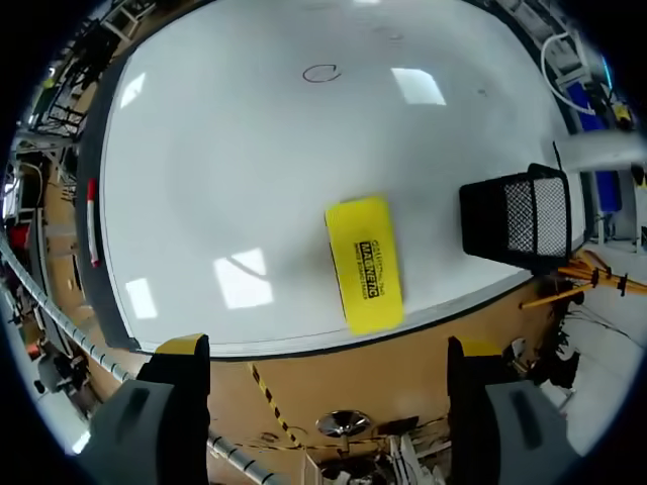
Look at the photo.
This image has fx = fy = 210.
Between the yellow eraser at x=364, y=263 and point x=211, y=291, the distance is 15.1 cm.
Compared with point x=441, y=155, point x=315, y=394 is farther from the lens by 3.3 cm.
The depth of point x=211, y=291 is 18.8 cm.
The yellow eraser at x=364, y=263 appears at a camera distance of 16.2 cm.
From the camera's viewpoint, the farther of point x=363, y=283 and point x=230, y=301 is point x=230, y=301.
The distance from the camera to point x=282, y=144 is 17.5 cm.
